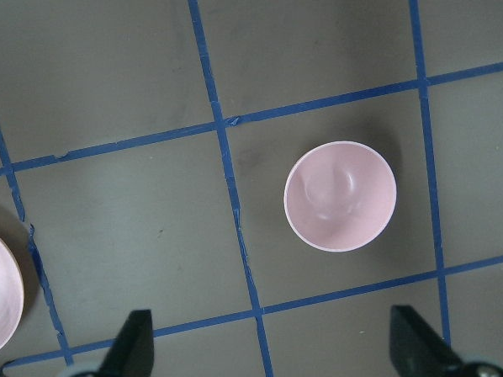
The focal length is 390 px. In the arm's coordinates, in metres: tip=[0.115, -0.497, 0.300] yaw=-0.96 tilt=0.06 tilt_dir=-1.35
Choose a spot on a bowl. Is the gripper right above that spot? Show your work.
Bowl: at (340, 199)
Going straight down, the gripper lands at: (238, 193)
Gap right in the image ≈ 0.120 m
Gap up in the image ≈ -0.010 m
Image right, in the arm's axes = (cos(yaw), sin(yaw)) = (cos(-0.96), sin(-0.96)) = (0.574, -0.819)
Image up, in the arm's axes = (-sin(yaw), cos(yaw)) = (0.819, 0.574)
Move = gap right × image right + gap up × image up = 0.120 × (0.574, -0.819) + (-0.010) × (0.819, 0.574) = (0.061, -0.104) m
New position = tip + move = (0.115, -0.497) + (0.061, -0.104) = (0.176, -0.601) m
Distance to move = √(0.061² + (-0.104)²) = 0.121 m
Lined up (within 0.02 m)? 0.121 ≥ 0.02, so no
